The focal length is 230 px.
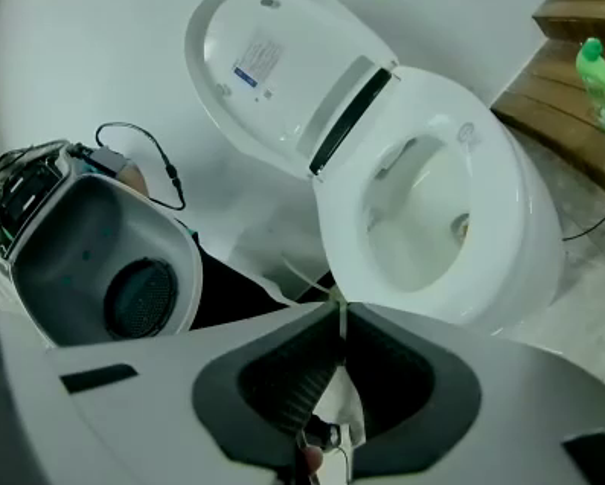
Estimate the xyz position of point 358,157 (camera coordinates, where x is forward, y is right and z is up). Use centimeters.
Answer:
(46.3, 11.9, 18.2)

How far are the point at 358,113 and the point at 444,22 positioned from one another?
40.9cm

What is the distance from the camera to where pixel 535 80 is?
348 millimetres

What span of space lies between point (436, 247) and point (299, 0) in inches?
27.26

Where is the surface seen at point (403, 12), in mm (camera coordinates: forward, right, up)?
(381, 244, 597)

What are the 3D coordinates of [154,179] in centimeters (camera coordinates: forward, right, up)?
(86.7, -61.2, 23.2)

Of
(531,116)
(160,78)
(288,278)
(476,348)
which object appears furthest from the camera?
(288,278)

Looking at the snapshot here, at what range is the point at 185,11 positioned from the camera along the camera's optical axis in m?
0.436

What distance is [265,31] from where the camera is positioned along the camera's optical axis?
1.427 feet

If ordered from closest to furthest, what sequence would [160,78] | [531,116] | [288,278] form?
[531,116], [160,78], [288,278]

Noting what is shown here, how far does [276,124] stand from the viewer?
574 mm

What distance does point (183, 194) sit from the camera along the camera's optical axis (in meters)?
0.916

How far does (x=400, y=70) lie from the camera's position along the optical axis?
364 millimetres

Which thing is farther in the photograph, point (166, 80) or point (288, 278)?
point (288, 278)

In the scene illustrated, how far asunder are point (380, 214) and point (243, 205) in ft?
1.938

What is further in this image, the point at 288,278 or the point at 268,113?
the point at 288,278

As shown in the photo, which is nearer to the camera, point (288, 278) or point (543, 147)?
point (543, 147)

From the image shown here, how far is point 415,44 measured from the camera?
436 mm

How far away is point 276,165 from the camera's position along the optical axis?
1.956 ft

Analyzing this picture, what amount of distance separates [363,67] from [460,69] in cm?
33.8

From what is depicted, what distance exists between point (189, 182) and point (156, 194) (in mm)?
194

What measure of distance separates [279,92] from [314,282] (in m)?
0.901

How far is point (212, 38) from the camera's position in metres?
0.477
